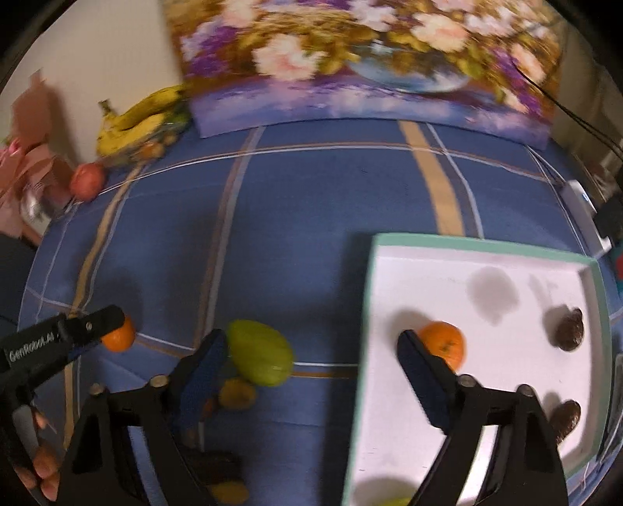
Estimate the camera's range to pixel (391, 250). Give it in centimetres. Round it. The camera sees pixel (391, 250) at a depth of 17 centimetres.
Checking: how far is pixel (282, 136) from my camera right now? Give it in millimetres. The depth of pixel (282, 136) is 264 millimetres.
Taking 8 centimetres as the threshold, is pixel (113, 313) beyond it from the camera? yes
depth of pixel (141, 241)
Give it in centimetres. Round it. The camera is separated from pixel (141, 241) by 22 centimetres.
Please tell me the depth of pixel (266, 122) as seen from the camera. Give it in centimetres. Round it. In camera coordinates, pixel (266, 122) has a depth of 28 centimetres.
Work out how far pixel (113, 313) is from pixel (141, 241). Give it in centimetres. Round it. The segment joining pixel (113, 313) and pixel (141, 241) has a length of 11 centimetres.
